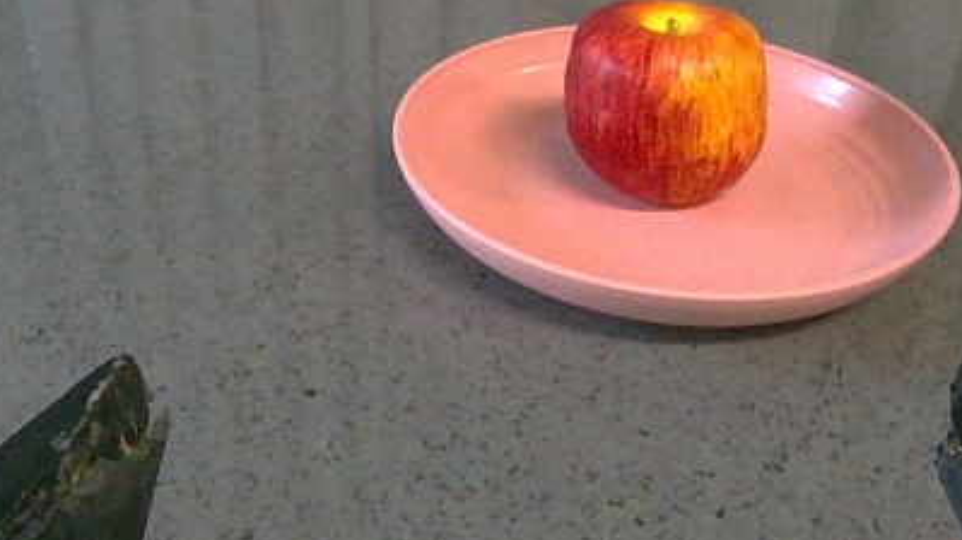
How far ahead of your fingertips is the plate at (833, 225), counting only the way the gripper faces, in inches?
around 7.8 in
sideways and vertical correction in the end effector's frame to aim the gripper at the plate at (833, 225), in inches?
4.9 in right; 4.5 in down
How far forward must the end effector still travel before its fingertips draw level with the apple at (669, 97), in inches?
around 7.7 in
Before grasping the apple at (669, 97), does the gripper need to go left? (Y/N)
N
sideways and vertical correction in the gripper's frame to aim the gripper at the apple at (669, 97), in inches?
2.4 in right; 2.5 in down
